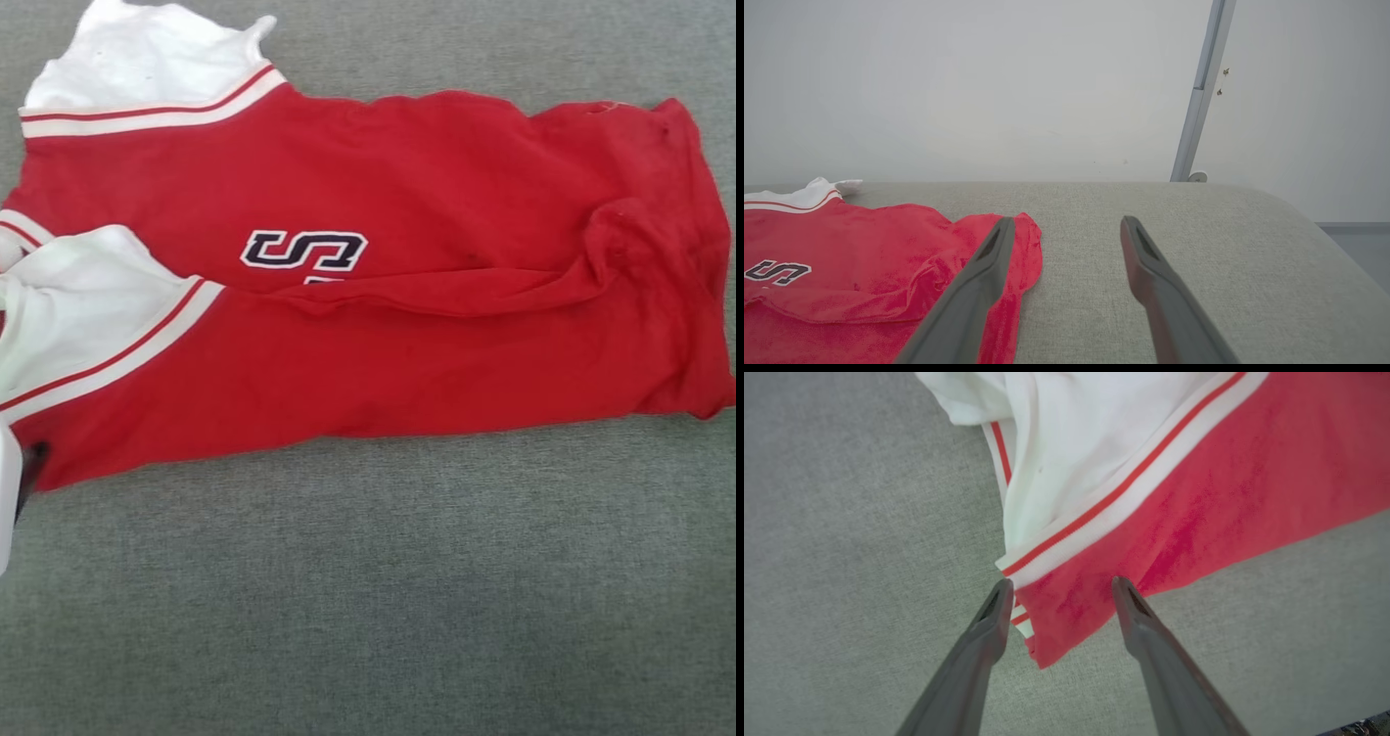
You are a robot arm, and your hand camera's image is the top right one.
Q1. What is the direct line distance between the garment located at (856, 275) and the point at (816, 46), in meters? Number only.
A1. 0.444

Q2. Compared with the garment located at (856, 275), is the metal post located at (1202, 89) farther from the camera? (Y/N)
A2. Y

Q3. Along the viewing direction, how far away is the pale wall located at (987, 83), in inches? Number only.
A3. 18.3

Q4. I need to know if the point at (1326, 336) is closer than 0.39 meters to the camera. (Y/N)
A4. Y

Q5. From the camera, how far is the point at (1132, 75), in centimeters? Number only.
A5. 46.2

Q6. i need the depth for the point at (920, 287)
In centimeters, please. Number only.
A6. 18.3

